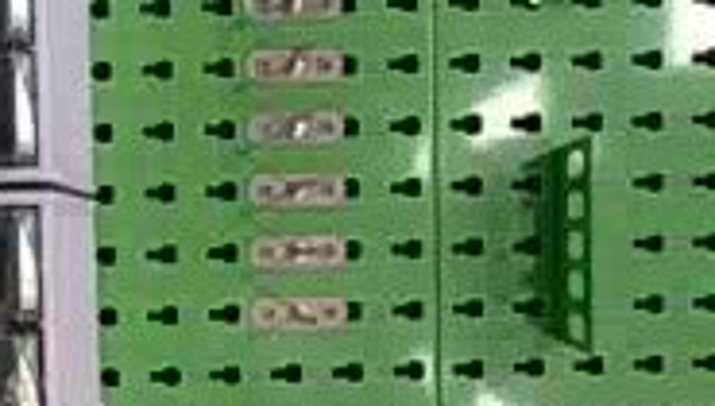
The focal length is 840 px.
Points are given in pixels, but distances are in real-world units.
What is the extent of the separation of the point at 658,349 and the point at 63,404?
0.478m

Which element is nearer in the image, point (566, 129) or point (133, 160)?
point (133, 160)

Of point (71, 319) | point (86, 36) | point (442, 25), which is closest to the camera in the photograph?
point (71, 319)

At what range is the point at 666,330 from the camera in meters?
0.715

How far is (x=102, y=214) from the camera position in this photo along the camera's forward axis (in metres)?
0.660

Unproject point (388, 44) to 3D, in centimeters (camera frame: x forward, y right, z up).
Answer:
(69.8, 2.2, 12.6)

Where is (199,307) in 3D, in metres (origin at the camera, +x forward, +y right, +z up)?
(0.666, -0.130, -0.085)

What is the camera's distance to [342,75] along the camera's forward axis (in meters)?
0.692

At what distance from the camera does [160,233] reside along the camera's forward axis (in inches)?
26.19

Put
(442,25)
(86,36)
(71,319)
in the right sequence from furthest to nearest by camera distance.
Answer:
(442,25)
(86,36)
(71,319)

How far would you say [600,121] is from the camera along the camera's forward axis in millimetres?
723

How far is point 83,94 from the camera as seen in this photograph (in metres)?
0.626

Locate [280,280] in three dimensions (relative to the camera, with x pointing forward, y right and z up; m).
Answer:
(0.675, -0.064, -0.063)

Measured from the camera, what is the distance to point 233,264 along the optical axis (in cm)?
67.2

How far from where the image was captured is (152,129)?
67.9 cm

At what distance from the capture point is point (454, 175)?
2.293 ft

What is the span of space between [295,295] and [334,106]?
15.6cm

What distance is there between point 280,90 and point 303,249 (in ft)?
0.424

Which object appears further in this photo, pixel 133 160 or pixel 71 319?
pixel 133 160

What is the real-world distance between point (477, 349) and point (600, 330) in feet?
0.335

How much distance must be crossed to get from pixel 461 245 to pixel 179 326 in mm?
242

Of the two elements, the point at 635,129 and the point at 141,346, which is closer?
the point at 141,346

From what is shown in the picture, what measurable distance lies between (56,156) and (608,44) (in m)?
0.450
